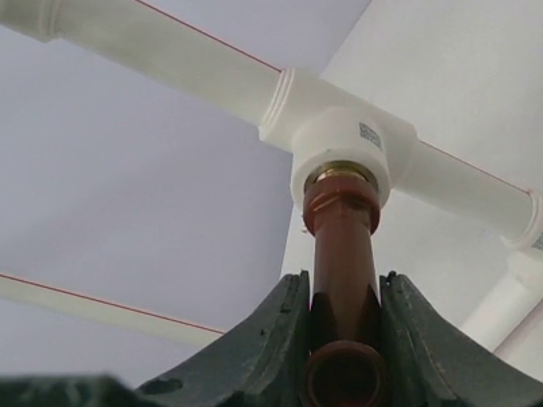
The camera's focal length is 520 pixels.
The horizontal offset in the image from the tool tip to the white pipe @ (105, 20) is 8.2 centimeters to the left.
The fingertips would draw level with the white pipe @ (105, 20) after a forward move of 8.7 centimeters.
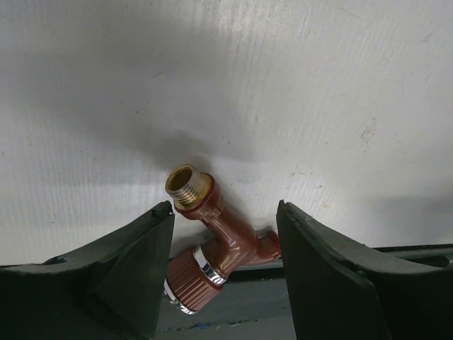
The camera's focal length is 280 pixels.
The horizontal offset in the image from the tool tip to the brown faucet @ (199, 272) is 1.7 centimeters to the left.
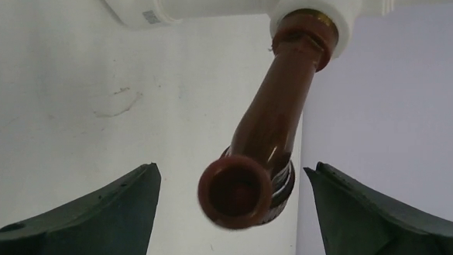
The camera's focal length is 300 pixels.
The horizontal offset in the image from the tool tip to the brown faucet @ (245, 190) is 0.4 centimeters to the right.
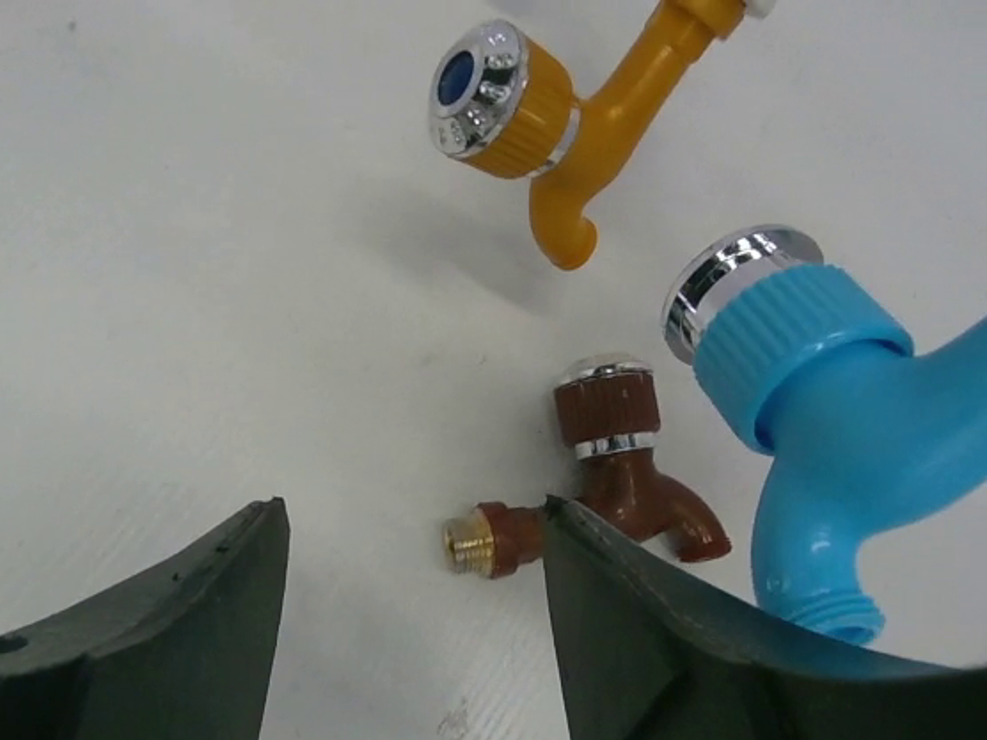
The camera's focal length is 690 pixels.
The horizontal offset in the image from the tool tip to the blue faucet @ (870, 426) is 10.1 centimeters to the right.
